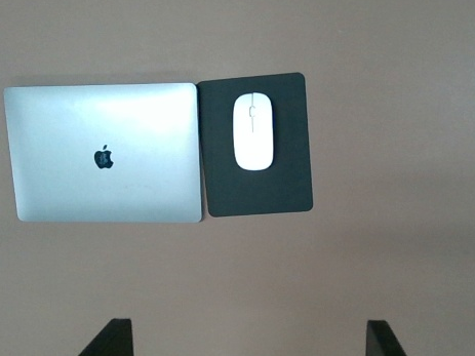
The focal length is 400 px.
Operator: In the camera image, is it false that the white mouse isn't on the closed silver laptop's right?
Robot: Yes
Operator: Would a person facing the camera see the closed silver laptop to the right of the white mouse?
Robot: Yes
